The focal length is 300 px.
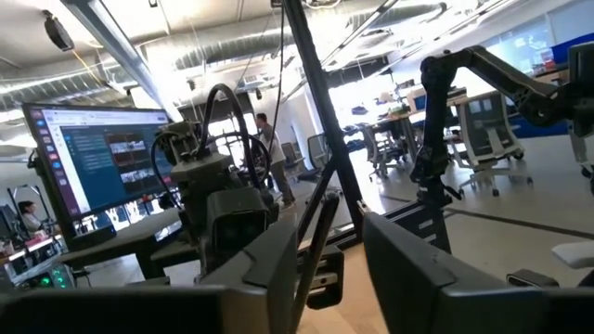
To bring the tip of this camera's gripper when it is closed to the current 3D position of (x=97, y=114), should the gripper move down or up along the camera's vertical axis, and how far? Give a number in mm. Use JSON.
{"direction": "up", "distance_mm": 249}

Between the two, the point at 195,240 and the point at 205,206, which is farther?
the point at 195,240

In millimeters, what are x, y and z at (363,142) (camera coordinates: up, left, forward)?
(467, -1077, 5071)

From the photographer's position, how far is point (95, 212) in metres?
1.119

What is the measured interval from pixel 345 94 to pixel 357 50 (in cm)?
83.3

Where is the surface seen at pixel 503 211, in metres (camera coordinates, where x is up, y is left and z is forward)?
(-0.364, -1.770, 2.582)

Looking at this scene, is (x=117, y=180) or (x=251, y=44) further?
(x=251, y=44)

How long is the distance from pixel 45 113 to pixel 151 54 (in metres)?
3.327

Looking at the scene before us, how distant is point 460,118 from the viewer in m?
3.173

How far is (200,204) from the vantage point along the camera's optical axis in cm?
30.3

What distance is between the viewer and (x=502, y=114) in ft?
10.022

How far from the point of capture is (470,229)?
2.496m

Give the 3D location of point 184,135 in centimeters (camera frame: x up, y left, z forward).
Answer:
(5.4, 18.1, 47.0)

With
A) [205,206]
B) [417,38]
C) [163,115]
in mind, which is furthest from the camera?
[417,38]

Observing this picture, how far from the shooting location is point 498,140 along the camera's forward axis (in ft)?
9.939

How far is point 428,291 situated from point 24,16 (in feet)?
14.196

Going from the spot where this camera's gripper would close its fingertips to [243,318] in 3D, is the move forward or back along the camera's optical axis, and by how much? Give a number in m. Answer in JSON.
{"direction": "back", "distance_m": 0.064}

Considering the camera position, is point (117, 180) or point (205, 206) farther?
point (117, 180)

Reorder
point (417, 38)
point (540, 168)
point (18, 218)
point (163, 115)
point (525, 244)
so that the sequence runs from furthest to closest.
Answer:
point (417, 38), point (18, 218), point (540, 168), point (525, 244), point (163, 115)

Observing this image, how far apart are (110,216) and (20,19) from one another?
318.6 cm

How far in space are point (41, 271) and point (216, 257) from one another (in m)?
5.058

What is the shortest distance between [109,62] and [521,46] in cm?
586.2

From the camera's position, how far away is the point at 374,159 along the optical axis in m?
5.045

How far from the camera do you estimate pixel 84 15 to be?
2.228 metres

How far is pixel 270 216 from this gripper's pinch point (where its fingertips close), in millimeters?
170

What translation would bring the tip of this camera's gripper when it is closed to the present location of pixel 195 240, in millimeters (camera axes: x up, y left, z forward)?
(-66, 135, 251)

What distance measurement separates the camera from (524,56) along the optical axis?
448.1 centimetres
